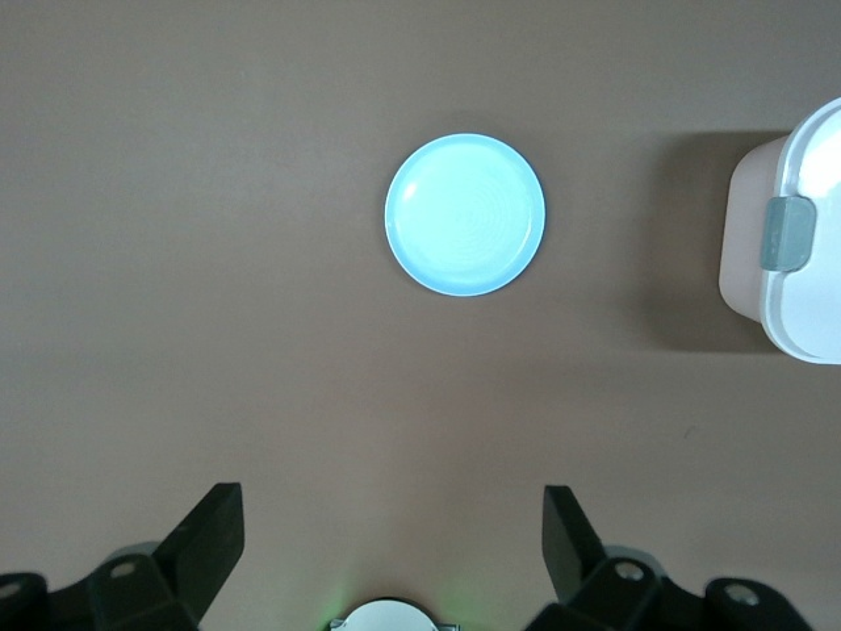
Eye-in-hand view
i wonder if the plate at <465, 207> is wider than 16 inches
no
